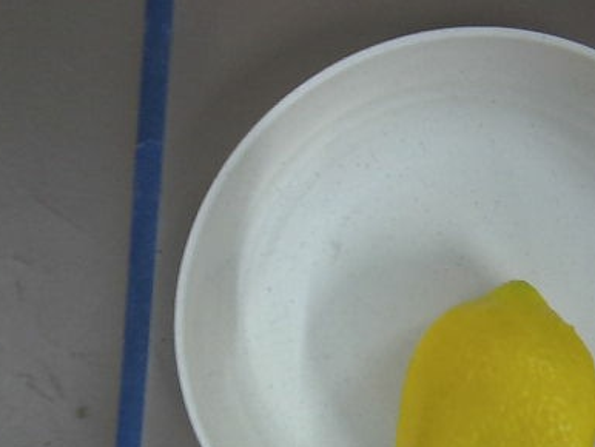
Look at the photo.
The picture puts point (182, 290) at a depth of 239 mm.
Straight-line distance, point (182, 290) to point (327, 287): 53 mm.
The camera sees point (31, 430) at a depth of 275 mm.
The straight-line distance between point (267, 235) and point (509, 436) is 106 mm.
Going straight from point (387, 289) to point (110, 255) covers 103 mm.
